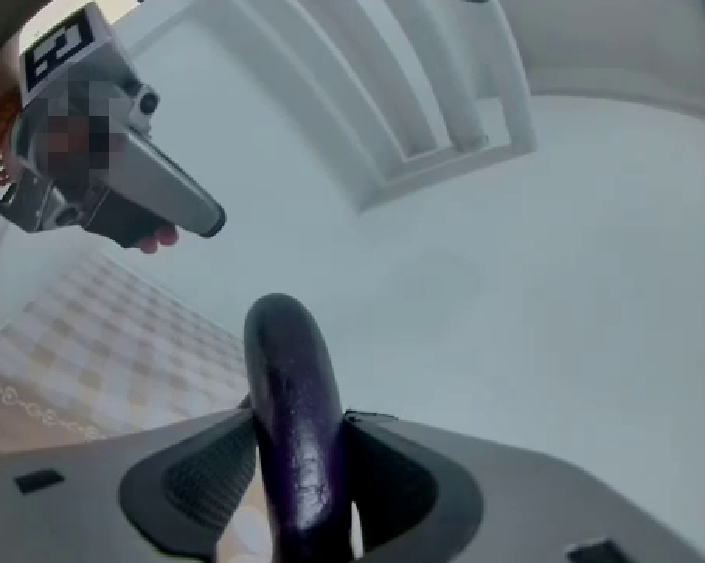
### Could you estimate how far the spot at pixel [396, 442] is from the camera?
74 millimeters from the camera.

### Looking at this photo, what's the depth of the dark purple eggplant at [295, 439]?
Somewhere near 85 millimeters.

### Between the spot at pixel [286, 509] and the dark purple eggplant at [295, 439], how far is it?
About 30 millimeters.

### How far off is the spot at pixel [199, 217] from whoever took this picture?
110 millimeters from the camera.

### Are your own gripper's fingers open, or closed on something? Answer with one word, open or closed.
closed

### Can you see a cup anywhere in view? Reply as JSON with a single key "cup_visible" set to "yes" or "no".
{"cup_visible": "no"}

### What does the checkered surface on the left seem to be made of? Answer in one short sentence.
It seems to be made of fabric.

